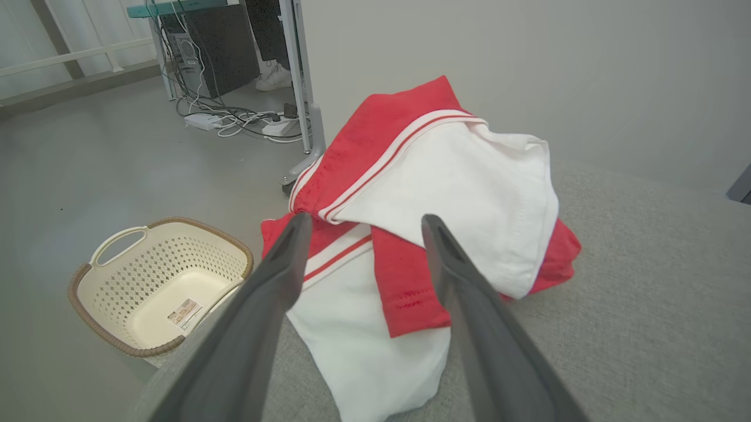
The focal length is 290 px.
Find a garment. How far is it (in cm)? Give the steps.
Location: (434, 193)
Edge pixels: (299, 334), (530, 135)
Size in pixels = sqrt((530 - 299)^2 + (334 - 135)^2) = 305 px
Actual size: about 20.2 cm
Depth = focal length * actual size / size in pixels = 290 * 20.2 / 305 = 19.2 cm
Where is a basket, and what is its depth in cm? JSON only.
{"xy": [158, 286], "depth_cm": 64.2}
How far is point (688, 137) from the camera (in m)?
0.482
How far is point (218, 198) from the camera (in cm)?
95.4
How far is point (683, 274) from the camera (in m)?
0.206
